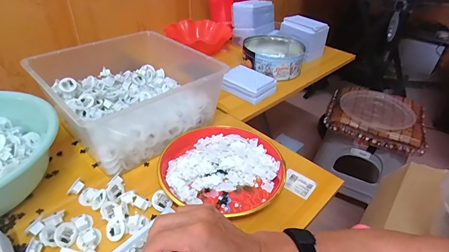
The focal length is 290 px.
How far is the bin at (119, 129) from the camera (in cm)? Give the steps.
Opposite edges: (88, 153), (230, 67)
Real size ≈ 35.0 cm
Size in the image = √((230 − 88)² + (153 − 67)²) = 166 px
Distance from the camera = focal length × real size ÷ size in the image = 290 × 35.0 ÷ 166 = 61.1 cm
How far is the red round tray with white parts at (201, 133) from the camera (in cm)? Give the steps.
Opposite edges: (157, 171), (286, 171)
Real size ≈ 24.2 cm
Size in the image = 286 − 157 = 129 px
Distance from the camera = focal length × real size ÷ size in the image = 290 × 24.2 ÷ 129 = 54.4 cm
